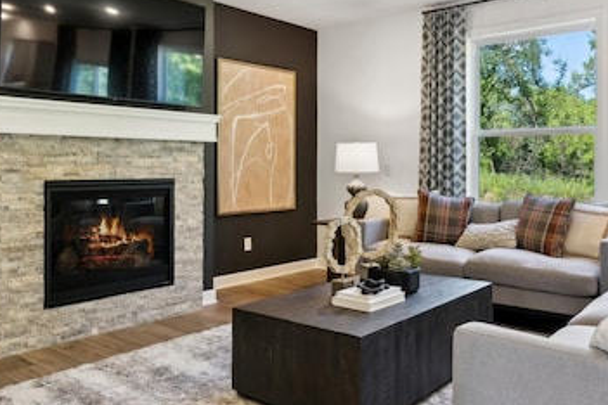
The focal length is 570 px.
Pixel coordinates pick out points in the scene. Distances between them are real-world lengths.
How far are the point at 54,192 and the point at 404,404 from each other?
8.43 ft

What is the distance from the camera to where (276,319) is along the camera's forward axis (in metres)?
2.61

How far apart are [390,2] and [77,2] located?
8.40 ft

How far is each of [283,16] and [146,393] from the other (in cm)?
382

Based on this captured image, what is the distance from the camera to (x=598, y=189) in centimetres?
417

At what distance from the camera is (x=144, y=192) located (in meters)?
4.30

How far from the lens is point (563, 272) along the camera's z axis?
3.43m

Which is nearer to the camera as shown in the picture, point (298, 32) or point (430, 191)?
point (430, 191)

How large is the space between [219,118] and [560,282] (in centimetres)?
282

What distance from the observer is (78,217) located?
399cm

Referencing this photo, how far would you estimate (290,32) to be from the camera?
5784 millimetres

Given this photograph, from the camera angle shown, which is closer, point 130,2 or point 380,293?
point 380,293

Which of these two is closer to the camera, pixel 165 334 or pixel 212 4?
pixel 165 334

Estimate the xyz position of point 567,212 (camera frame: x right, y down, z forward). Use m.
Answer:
(1.88, 0.07, 3.88)

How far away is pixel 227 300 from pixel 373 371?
8.69 feet

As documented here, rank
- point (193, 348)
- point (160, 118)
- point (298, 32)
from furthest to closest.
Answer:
point (298, 32)
point (160, 118)
point (193, 348)

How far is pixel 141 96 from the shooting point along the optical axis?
4.15 meters

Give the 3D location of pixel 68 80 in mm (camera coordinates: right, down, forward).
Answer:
(-1463, -777, 3798)

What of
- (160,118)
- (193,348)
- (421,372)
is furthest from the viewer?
(160,118)

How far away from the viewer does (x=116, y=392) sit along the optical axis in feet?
9.79

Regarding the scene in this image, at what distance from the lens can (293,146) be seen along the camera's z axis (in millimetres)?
5825

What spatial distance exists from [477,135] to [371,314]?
286cm

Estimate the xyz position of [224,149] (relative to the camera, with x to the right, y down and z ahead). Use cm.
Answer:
(-68, -47, 516)
